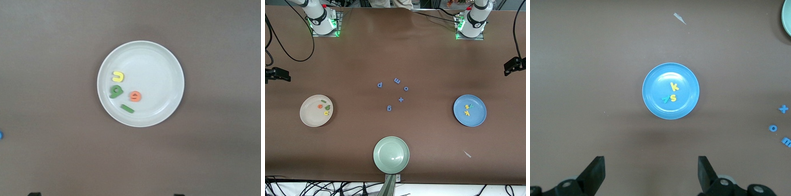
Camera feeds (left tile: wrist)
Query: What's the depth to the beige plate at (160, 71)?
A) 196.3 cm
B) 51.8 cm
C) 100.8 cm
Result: B
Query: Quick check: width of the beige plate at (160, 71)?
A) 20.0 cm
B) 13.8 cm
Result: A
